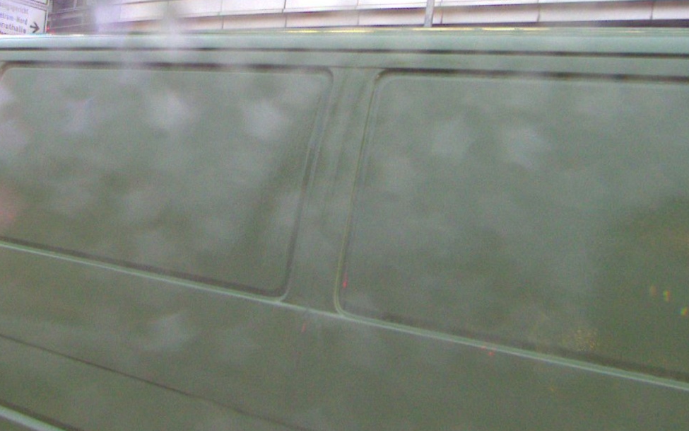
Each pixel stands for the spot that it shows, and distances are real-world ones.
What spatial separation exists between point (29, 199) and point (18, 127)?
0.24m

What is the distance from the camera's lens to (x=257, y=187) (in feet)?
4.79

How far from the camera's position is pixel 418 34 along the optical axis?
1.60m

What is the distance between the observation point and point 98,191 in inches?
64.8

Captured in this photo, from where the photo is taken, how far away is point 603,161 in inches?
50.3

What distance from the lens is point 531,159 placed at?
50.0 inches

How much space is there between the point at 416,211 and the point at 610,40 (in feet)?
1.66

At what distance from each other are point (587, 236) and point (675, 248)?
13cm

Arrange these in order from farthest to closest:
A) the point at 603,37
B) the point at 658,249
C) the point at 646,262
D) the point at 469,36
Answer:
the point at 469,36 → the point at 603,37 → the point at 646,262 → the point at 658,249

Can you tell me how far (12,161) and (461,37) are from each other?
50.1 inches

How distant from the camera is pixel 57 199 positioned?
1.78 m

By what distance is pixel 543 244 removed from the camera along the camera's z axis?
1402 mm

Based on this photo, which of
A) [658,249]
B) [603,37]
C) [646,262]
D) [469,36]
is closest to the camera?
[658,249]

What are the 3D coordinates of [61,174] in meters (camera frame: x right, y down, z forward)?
(-0.76, -0.11, 1.79)

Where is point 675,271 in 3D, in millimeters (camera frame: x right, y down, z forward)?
(512, 83, 1191)

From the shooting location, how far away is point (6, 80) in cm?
200

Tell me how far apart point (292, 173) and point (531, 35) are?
57 cm

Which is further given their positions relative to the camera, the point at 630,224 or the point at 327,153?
the point at 327,153

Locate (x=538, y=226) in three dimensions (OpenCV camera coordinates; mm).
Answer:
(323, 16, 1253)

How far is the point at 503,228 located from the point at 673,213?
0.87 ft

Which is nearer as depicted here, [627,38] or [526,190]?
[526,190]

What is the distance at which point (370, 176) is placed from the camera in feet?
4.53

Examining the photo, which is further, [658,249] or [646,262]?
[646,262]
